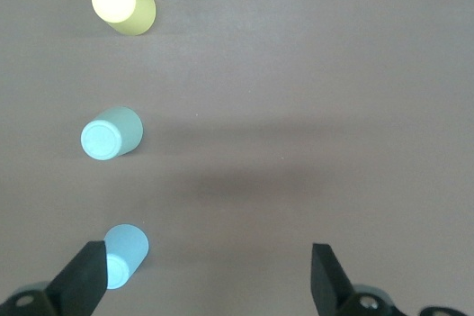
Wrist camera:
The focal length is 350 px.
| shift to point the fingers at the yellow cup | left by 131 mm, up by 180 mm |
